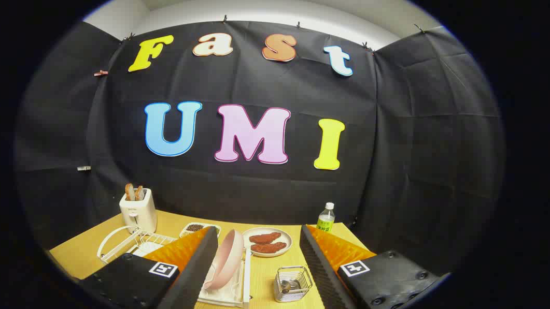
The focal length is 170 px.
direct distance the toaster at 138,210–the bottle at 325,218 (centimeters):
69
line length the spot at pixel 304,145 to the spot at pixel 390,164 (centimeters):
57
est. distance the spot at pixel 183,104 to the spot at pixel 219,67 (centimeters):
30
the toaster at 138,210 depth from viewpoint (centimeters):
43
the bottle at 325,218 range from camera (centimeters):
56
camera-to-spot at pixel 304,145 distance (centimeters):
87
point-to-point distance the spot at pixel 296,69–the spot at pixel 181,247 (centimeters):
100
